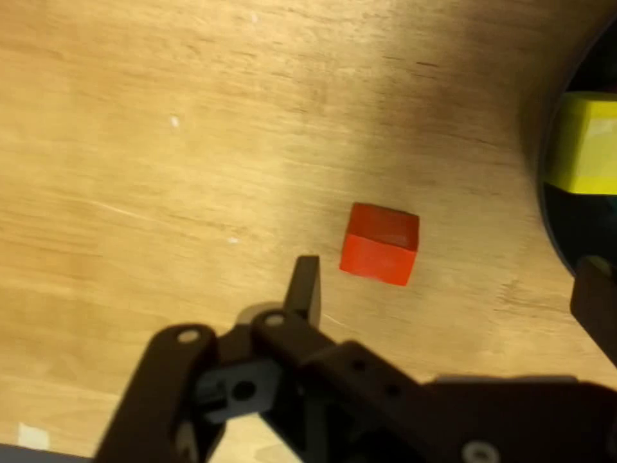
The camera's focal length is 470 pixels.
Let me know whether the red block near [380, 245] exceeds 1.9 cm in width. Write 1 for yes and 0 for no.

1

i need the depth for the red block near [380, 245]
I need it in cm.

25.8 cm

